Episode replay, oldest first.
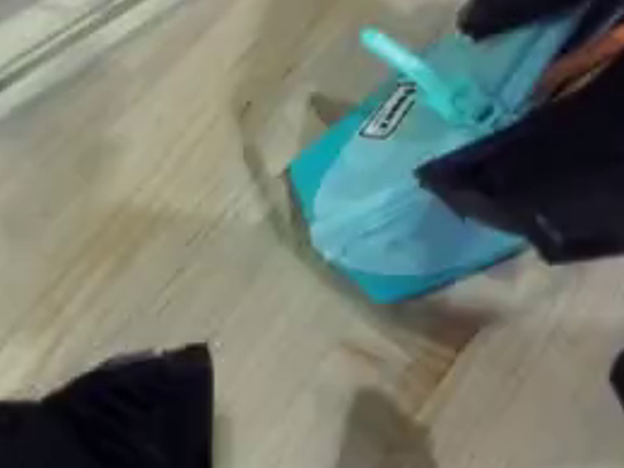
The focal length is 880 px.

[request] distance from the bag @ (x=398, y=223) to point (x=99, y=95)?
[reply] Straight line: 5.8 inches.
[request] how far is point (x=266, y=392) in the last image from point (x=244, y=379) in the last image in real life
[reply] Straight line: 0.4 inches.
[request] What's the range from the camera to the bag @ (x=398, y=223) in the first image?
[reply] 13.5 inches, roughly.
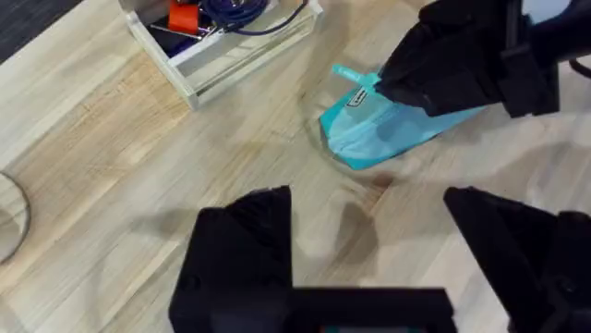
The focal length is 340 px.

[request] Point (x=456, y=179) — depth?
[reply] About 16.1 inches from the camera.
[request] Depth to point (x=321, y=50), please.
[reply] Maybe 16.4 inches.
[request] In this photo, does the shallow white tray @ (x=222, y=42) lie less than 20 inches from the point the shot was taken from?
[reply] yes
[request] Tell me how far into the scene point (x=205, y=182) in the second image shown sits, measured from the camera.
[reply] I'd estimate 14.3 inches.
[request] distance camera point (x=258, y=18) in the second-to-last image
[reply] 16.5 inches.
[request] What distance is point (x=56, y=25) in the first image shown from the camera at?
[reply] Close to 15.1 inches.
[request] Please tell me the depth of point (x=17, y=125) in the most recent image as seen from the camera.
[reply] Looks like 13.6 inches.
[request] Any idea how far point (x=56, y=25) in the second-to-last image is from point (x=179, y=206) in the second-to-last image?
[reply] I get 3.8 inches.
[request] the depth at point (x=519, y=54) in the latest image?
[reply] It's roughly 7.2 inches from the lens.
